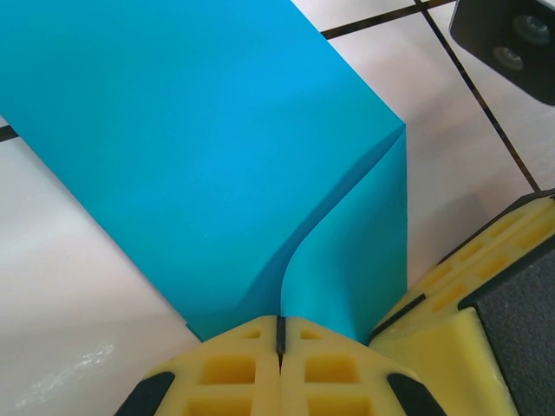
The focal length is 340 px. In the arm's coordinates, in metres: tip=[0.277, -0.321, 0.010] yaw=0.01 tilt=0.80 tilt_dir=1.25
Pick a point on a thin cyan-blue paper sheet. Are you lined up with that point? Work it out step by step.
Thin cyan-blue paper sheet: pixel (214, 134)
Where the gripper would land if lowered straight down: (276, 334)
Gap right in the picture ~ -0.020 m
Gap up in the picture ~ 0.059 m
Picture right, in the arm's axes = (cos(yaw), sin(yaw)) = (cos(0.01), sin(0.01)) = (1.000, 0.010)
Picture up, in the arm's axes = (-sin(yaw), cos(yaw)) = (-0.010, 1.000)
Move = gap right * picture right + gap up * picture up = -0.020 * (1.000, 0.010) + 0.059 * (-0.010, 1.000) = (-0.021, 0.059) m
Goal = tip + move = (0.277, -0.321) + (-0.021, 0.059) = (0.256, -0.262) m
Distance to move = sqrt((-0.021)**2 + 0.059**2) = 0.063 m
Lined up (within 0.02 m)? 0.063 >= 0.02, so no
